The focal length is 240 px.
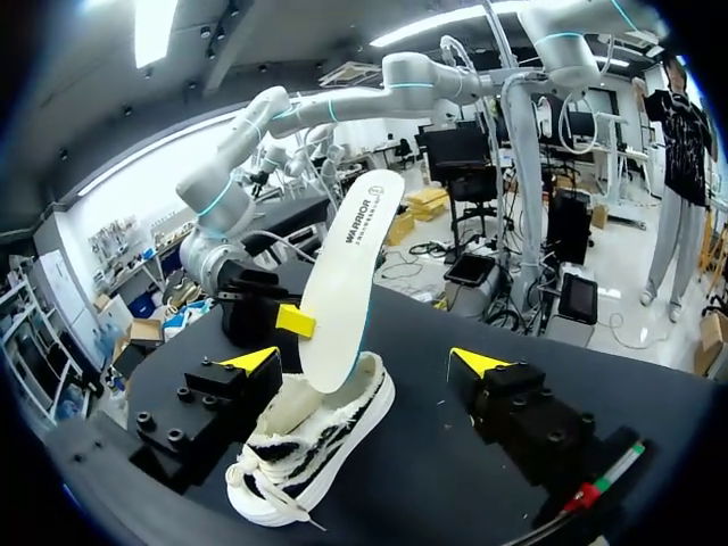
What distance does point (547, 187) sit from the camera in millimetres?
1053

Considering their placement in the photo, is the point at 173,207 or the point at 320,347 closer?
the point at 320,347

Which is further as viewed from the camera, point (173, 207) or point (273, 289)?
point (173, 207)

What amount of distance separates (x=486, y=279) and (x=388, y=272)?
1050mm

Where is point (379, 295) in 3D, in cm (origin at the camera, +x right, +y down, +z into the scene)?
(2.5, 5.3, 46.5)

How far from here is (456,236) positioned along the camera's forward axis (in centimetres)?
174.4

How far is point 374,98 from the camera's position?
47.2 centimetres

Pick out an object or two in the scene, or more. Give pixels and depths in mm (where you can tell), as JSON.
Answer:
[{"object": "shoe", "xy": [306, 448], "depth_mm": 147}, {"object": "black table", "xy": [455, 501]}]

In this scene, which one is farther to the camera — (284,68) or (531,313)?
(284,68)

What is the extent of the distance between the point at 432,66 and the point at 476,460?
30.25 inches

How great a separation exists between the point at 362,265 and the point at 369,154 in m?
5.853

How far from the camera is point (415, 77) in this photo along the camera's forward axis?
0.434 m

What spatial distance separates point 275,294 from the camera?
0.952 feet

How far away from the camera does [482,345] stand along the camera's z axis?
0.970 feet

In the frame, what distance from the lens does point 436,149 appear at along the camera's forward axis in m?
1.480

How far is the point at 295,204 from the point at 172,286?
101.8 centimetres

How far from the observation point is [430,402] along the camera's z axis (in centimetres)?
24.9

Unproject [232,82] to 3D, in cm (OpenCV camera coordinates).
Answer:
(-263.0, -365.2, 311.2)
